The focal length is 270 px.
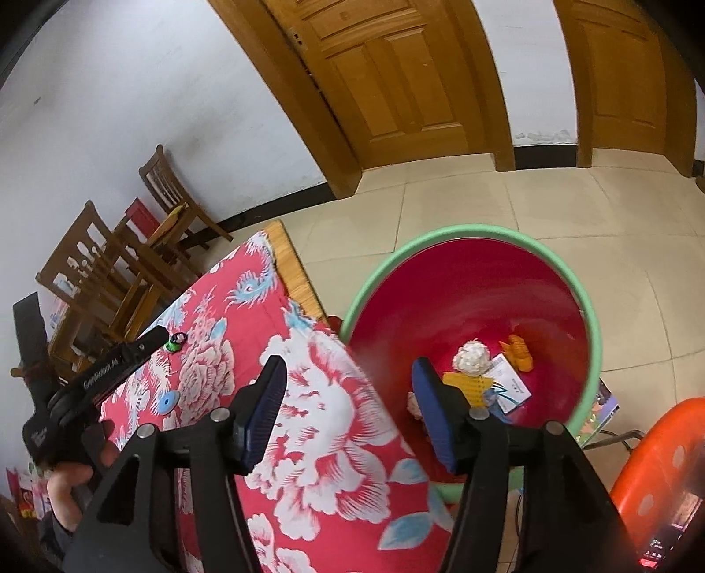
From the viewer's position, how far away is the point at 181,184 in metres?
1.596

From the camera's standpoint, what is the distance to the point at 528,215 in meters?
0.862

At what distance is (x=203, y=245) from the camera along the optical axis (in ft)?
6.514

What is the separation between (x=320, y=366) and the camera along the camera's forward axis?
8.42 inches

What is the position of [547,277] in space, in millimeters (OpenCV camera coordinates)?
(185, -14, 204)

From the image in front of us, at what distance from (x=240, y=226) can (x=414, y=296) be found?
6.191 ft

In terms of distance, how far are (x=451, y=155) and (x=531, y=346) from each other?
1.330 meters

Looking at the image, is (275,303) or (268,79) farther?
(268,79)

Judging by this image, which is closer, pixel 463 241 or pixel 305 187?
pixel 463 241

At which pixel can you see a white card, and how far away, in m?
[508, 383], 0.342 m

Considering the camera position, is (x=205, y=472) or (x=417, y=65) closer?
(x=205, y=472)

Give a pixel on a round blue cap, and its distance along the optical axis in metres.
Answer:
[168, 402], 0.267 metres

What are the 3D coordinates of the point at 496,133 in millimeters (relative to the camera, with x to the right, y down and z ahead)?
(647, -703, 920)

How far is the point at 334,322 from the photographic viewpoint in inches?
11.52

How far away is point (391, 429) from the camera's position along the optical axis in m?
0.162

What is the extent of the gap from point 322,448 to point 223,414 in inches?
4.86

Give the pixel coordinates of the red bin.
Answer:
[590,317]

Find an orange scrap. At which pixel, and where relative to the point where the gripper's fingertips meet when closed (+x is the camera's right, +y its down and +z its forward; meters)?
(520, 350), offset (0.241, 0.046, 0.197)

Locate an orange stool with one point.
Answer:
[660, 462]

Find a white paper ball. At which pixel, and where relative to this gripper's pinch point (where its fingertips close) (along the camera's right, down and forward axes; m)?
(472, 358), offset (0.177, 0.060, 0.230)

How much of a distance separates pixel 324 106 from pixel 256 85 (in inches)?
15.90

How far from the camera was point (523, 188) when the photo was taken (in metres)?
0.946

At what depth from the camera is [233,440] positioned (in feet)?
0.223
